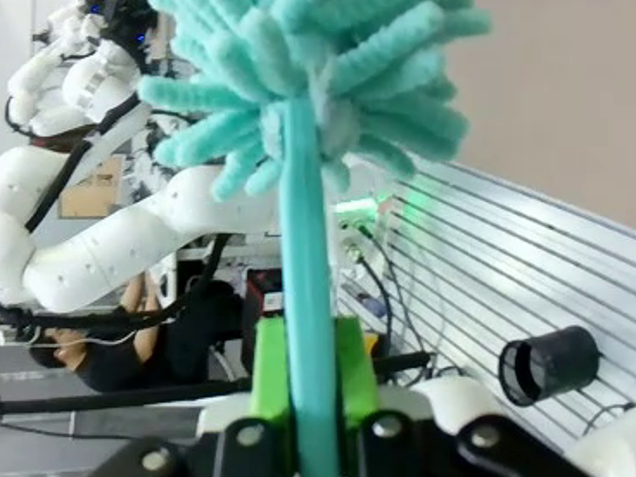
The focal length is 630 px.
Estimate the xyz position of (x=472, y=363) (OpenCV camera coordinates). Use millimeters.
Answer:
(232, 189, 900)

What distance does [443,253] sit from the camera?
960 mm

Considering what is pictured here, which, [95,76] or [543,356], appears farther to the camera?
[95,76]

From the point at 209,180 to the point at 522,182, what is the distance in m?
0.522

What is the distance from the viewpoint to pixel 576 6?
0.509 m

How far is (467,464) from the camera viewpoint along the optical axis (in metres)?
0.101

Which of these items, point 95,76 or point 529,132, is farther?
point 95,76

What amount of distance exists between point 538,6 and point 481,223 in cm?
38.0

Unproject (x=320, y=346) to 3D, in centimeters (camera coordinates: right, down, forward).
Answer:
(0.1, 2.1, 12.0)

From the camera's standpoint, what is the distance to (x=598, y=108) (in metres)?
0.501

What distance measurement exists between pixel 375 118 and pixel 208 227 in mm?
860

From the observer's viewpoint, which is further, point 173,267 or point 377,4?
point 173,267

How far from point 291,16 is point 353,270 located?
1043 millimetres

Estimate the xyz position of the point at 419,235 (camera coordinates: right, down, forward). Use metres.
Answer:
(0.167, -0.003, 1.019)

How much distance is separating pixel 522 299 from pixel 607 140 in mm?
347

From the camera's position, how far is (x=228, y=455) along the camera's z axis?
10.2 centimetres

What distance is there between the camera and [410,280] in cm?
104.5

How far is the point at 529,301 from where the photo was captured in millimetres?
789

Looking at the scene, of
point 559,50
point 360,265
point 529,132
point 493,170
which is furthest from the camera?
point 360,265

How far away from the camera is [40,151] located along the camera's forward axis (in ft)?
3.329

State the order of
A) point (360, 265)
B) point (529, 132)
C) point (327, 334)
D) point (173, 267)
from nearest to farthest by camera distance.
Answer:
1. point (327, 334)
2. point (529, 132)
3. point (360, 265)
4. point (173, 267)

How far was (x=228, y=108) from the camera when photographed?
0.473 feet

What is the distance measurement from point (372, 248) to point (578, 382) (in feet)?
1.649
